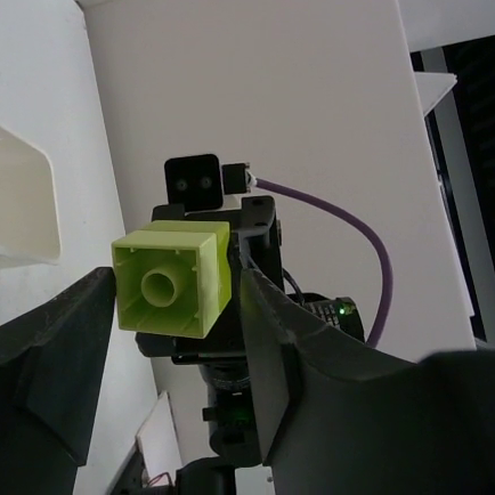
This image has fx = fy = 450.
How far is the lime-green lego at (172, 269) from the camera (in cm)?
16.3
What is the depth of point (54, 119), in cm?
56.2
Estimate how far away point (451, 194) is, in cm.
386.2
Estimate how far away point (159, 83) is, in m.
0.814
